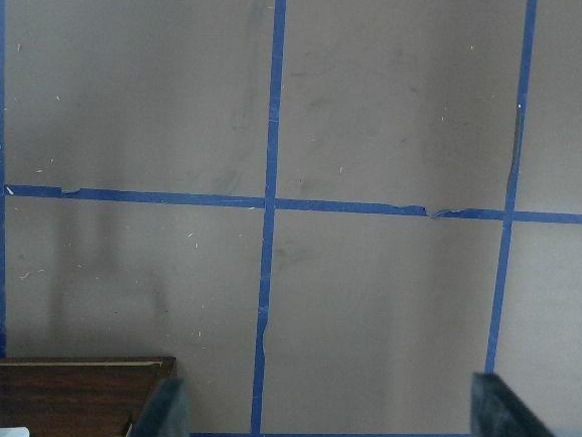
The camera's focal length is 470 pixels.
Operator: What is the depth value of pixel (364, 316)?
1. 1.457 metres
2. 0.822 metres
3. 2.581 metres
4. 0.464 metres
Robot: 4. 0.464 metres
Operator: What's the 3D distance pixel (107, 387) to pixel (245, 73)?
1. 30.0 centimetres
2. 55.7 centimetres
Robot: 1. 30.0 centimetres
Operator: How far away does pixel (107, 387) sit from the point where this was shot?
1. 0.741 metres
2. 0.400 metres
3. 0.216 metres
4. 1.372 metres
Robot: 2. 0.400 metres
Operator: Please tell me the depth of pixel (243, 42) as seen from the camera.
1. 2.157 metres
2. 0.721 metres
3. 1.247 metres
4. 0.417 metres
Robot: 4. 0.417 metres
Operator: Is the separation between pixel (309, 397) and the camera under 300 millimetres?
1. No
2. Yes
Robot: 1. No
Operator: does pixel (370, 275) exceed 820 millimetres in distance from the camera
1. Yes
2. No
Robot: 2. No
